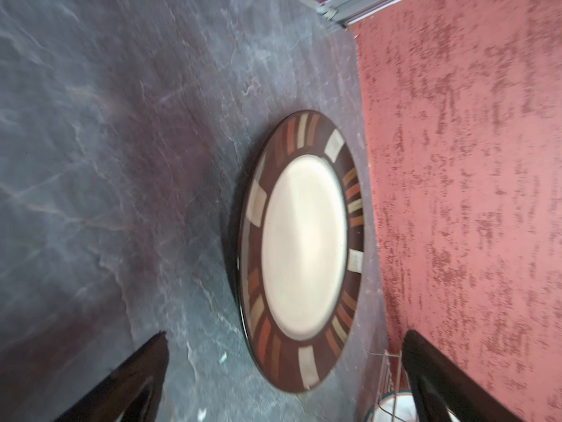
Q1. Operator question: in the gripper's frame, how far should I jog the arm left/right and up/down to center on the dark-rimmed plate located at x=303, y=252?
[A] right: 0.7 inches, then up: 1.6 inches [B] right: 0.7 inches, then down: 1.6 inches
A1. [B] right: 0.7 inches, then down: 1.6 inches

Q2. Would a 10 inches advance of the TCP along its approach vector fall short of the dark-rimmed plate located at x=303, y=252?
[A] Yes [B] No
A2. [B] No

